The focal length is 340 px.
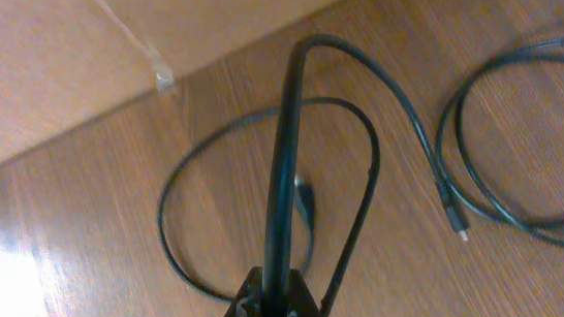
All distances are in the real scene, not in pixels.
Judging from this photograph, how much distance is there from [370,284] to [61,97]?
343 millimetres

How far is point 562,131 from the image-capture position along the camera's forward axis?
31.3 cm

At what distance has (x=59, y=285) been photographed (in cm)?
34.1

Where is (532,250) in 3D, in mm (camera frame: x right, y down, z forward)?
(222, 82, 292)

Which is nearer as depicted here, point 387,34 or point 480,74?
point 480,74

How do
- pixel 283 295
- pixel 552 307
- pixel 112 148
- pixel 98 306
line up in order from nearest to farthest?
pixel 283 295, pixel 552 307, pixel 98 306, pixel 112 148

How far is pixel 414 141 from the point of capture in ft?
1.08

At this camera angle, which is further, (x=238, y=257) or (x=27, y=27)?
(x=238, y=257)

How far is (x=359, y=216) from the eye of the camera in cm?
31.8

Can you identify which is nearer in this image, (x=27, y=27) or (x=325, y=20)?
(x=27, y=27)

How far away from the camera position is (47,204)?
14.34 inches

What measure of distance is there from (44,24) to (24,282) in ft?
0.88

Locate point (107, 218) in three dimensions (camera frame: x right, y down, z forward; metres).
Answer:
(-0.184, 0.064, 0.351)

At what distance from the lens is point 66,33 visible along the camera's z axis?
0.26 m

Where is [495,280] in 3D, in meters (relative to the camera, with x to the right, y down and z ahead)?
(0.188, 0.107, 0.290)

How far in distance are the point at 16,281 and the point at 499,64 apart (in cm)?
54.8

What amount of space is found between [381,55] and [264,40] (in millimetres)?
128

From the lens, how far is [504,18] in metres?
0.35

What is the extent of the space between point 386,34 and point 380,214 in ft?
0.63

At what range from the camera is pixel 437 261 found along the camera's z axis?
0.30 metres

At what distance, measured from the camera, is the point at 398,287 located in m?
0.30

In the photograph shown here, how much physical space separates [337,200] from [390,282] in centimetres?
8.8

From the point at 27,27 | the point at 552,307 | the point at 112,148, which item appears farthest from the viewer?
the point at 112,148
